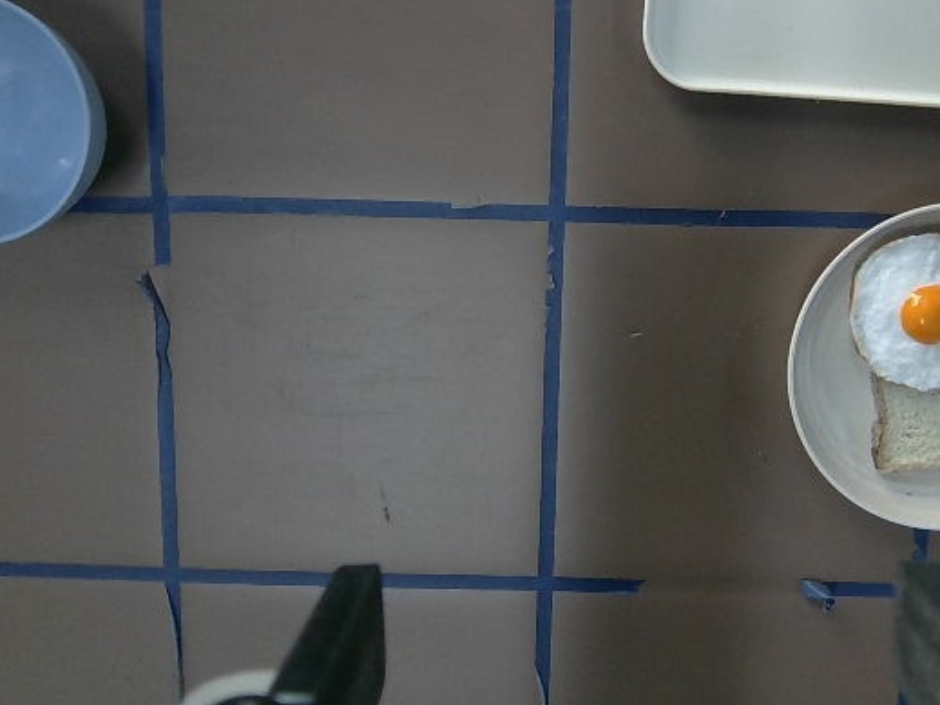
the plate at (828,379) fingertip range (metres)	0.389
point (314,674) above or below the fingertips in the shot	below
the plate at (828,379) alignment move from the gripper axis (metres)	right 0.147, down 0.042
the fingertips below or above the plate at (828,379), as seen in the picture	below
